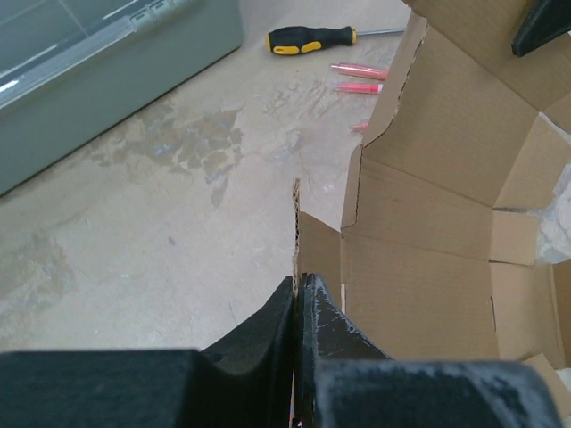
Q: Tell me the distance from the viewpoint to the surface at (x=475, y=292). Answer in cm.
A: about 29.9 centimetres
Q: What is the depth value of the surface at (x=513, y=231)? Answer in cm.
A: about 31.6 centimetres
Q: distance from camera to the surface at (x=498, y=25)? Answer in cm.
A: about 22.6 centimetres
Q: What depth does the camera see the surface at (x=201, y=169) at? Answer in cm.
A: about 41.3 centimetres
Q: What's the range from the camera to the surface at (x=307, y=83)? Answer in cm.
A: about 43.5 centimetres
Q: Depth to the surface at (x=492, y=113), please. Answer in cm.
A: about 26.9 centimetres
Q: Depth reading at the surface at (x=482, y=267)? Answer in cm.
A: about 31.2 centimetres
